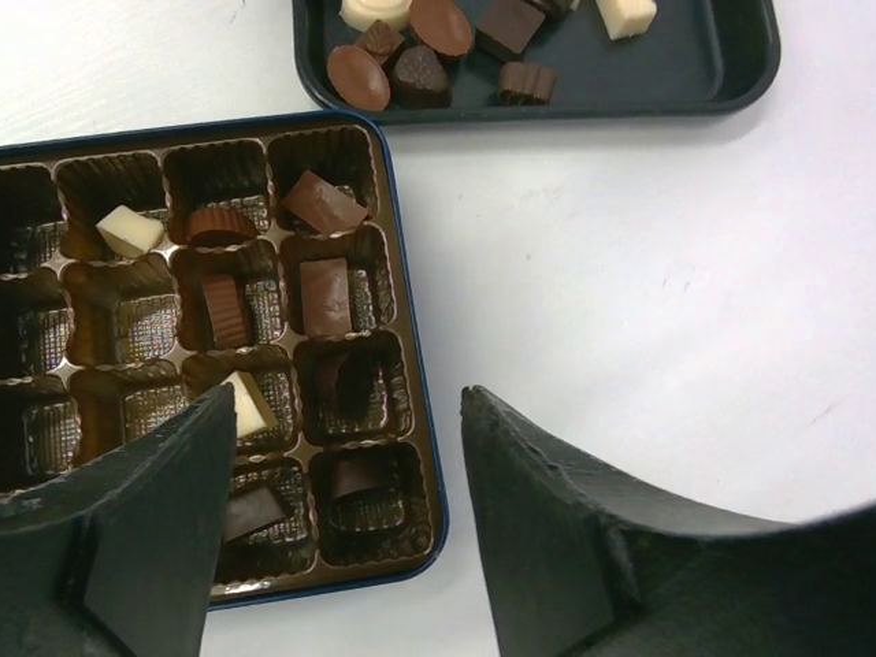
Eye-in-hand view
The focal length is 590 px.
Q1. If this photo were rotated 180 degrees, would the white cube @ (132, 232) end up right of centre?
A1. yes

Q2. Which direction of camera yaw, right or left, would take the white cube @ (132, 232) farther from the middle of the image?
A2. right

